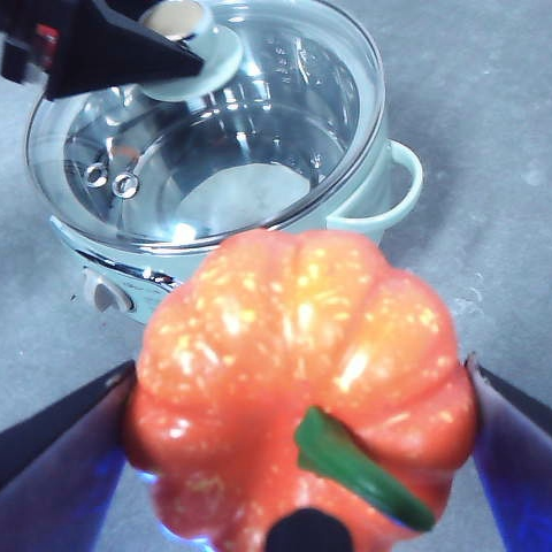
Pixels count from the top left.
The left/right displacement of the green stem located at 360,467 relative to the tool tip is 0.010m to the right.
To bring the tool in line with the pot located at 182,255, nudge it left.
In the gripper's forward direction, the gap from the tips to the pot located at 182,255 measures 0.162m.
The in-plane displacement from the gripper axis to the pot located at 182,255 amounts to 0.066m to the left and 0.024m down.
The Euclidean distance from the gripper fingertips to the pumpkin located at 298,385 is 0.041m.
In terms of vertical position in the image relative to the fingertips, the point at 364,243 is further up.
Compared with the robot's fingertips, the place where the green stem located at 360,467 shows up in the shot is lower.
